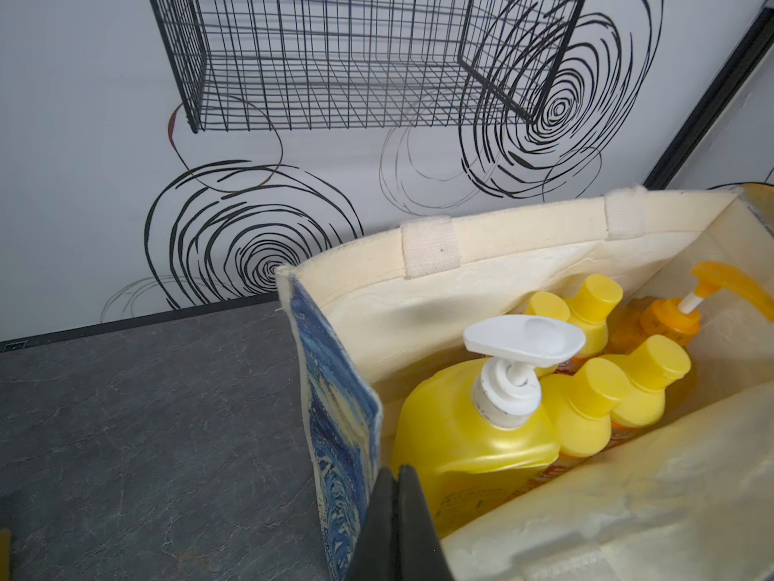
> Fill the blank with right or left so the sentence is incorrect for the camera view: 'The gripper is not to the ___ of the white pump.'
left
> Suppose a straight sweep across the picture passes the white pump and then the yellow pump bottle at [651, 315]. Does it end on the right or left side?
right
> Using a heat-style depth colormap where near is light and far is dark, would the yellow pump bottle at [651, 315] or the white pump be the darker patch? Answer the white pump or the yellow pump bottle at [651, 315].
the yellow pump bottle
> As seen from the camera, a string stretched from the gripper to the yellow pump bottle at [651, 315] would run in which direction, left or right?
right
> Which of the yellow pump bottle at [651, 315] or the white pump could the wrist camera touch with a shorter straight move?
the white pump
